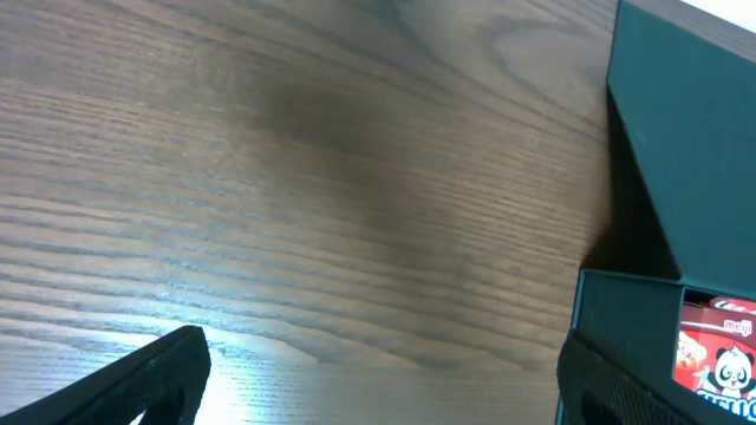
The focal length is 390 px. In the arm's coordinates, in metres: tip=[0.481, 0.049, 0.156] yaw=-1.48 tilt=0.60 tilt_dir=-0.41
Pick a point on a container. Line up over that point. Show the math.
Container: at (692, 177)
Going straight down, the gripper lands at: (301, 278)
Offset right in the picture ≈ 0.298 m
Offset up in the picture ≈ 0.076 m
Picture right, in the arm's axes = (cos(yaw), sin(yaw)) = (cos(-1.48), sin(-1.48)) = (0.091, -0.996)
Picture up, in the arm's axes = (-sin(yaw), cos(yaw)) = (0.996, 0.091)
Move = offset right × picture right + offset up × picture up = 0.298 × (0.091, -0.996) + 0.076 × (0.996, 0.091) = (0.103, -0.290) m
New position = tip + move = (0.481, 0.049) + (0.103, -0.290) = (0.584, -0.241) m
Length of the move = √(0.103² + (-0.290)²) = 0.308 m
Lined up before the move (within 0.02 m)? 0.308 ≥ 0.02, so no
